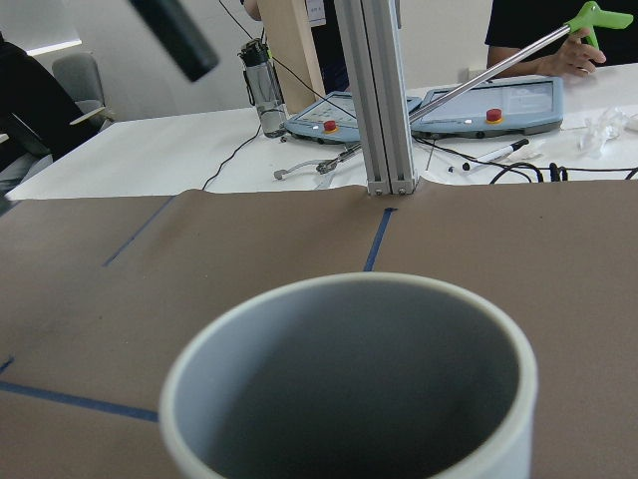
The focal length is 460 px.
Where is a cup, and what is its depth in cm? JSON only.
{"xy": [351, 374], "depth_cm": 12.7}
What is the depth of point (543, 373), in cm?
37.8
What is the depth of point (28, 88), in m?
2.307
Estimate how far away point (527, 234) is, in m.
0.522
